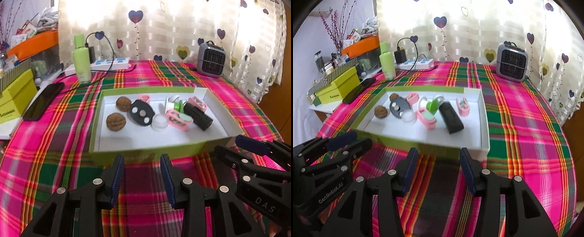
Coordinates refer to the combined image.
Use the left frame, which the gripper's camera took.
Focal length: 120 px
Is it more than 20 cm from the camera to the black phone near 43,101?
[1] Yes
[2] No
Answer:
1
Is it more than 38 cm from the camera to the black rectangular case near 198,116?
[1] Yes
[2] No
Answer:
2
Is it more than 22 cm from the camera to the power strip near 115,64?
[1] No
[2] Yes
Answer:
2
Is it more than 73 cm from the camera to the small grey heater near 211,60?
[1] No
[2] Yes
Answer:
1
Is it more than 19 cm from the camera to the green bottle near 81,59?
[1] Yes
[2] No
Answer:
1
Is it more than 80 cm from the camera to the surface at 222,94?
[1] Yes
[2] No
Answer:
2
